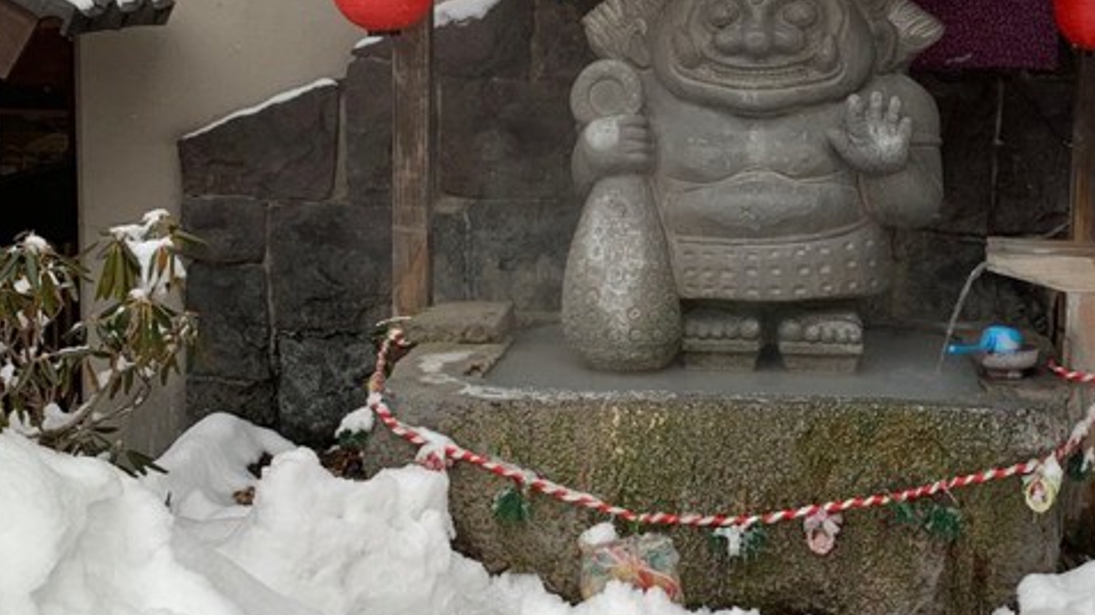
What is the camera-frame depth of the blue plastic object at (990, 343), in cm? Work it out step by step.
Edges: (948, 341), (1025, 341)
True span parallel to the image plane ≈ 23.7 cm
Apparent span = 1025 - 948 = 77 px
Focal length ≈ 1690 px
Depth = focal length · true span / apparent span = 1690 · 23.7 / 77 = 520.2 cm
